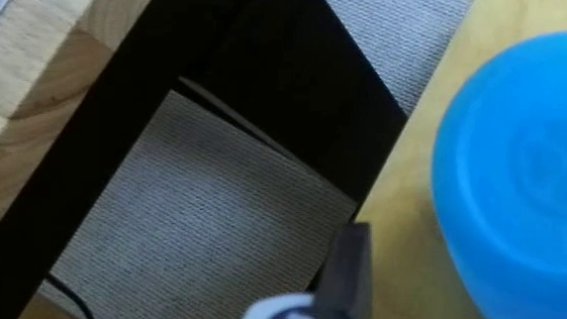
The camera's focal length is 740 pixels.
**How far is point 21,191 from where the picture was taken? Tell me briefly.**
Looking through the camera, point 21,191 is about 369 millimetres away.

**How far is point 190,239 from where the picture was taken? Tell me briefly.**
Looking through the camera, point 190,239 is about 1151 millimetres away.

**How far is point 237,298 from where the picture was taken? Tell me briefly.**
Looking through the camera, point 237,298 is about 1097 millimetres away.

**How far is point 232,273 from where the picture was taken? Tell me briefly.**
Looking through the camera, point 232,273 is about 1110 millimetres away.

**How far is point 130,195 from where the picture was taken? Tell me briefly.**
Looking through the camera, point 130,195 is about 1212 millimetres away.

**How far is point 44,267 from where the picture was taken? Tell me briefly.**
Looking through the camera, point 44,267 is about 413 millimetres away.

